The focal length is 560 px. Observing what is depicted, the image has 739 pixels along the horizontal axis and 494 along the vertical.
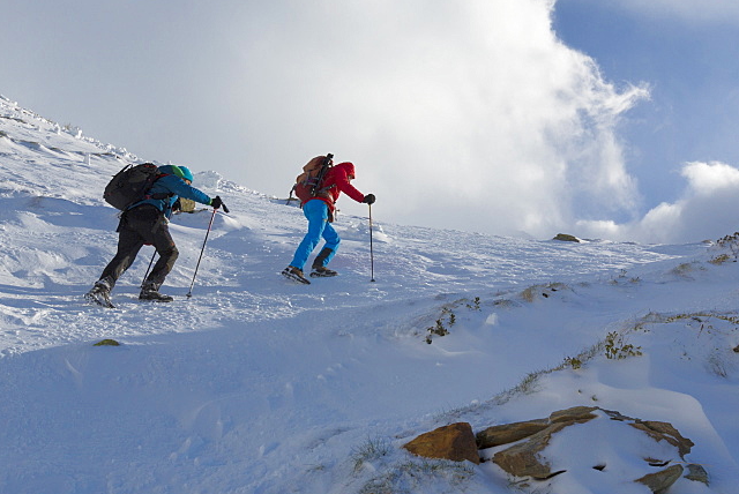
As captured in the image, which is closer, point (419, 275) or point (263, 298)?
point (263, 298)

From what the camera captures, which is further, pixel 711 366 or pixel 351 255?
pixel 351 255

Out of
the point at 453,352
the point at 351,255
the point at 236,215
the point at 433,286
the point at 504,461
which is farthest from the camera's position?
the point at 236,215

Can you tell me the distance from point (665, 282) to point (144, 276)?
8.10 metres

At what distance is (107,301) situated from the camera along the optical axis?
7307mm

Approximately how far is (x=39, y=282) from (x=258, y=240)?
14.0ft

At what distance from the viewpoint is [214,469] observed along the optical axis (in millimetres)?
3667

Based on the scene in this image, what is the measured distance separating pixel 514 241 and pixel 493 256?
9.06ft

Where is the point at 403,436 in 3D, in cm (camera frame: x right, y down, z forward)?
(23, 126, 365)

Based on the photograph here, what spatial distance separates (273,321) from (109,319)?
6.34ft

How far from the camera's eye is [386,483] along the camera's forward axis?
105 inches

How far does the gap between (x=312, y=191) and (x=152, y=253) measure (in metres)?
2.92

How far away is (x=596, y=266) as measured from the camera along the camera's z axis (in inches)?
449

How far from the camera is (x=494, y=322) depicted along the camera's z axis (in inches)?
255

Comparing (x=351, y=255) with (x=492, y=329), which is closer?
(x=492, y=329)

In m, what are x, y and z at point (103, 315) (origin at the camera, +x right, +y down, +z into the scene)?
(-3.23, 0.84, 6.83)

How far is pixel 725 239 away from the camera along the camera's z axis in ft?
40.9

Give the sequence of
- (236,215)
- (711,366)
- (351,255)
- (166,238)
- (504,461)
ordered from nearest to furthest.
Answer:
(504,461) → (711,366) → (166,238) → (351,255) → (236,215)

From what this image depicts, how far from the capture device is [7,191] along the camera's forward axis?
1088cm

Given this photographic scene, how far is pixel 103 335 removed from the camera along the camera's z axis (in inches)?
238

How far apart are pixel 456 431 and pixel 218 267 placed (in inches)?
305

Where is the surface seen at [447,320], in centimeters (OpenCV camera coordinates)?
(90, 85, 637)

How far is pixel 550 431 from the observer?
112 inches
